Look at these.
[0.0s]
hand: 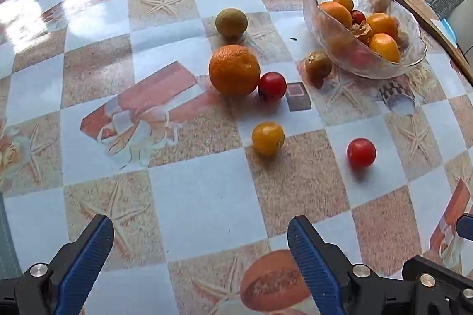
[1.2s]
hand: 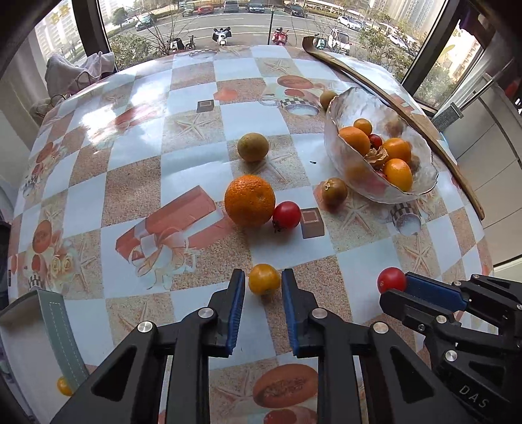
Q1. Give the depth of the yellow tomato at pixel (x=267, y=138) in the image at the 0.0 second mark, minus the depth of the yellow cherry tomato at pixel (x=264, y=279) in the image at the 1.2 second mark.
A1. 31 mm

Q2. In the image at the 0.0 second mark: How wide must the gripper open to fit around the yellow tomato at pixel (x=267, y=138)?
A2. approximately 21 mm

